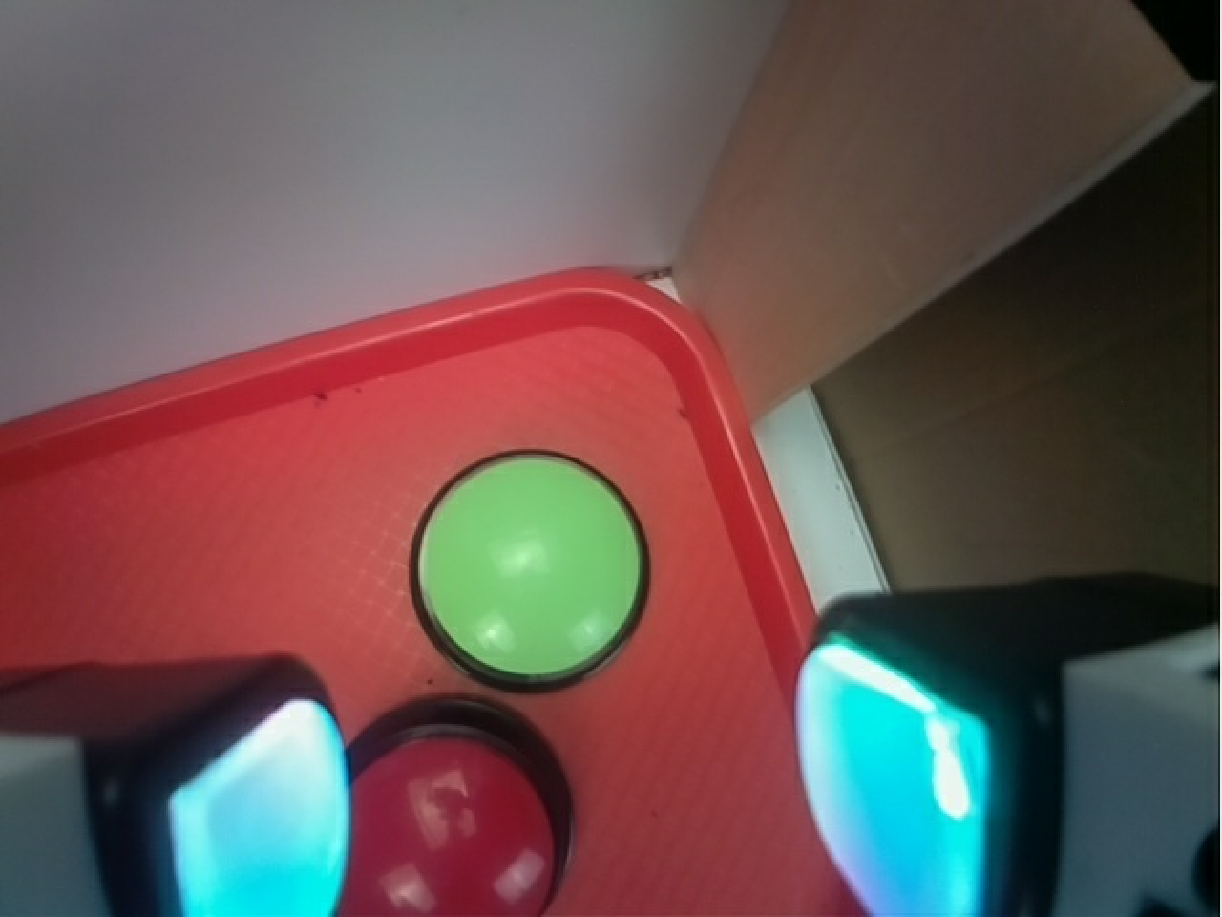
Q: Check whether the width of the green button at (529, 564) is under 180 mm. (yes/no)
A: yes
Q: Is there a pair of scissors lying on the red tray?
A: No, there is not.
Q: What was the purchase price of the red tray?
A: The price of the tray cannot be determined from the photo.
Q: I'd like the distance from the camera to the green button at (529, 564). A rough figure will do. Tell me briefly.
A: Roughly 207 mm.
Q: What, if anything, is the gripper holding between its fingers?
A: Nothing.
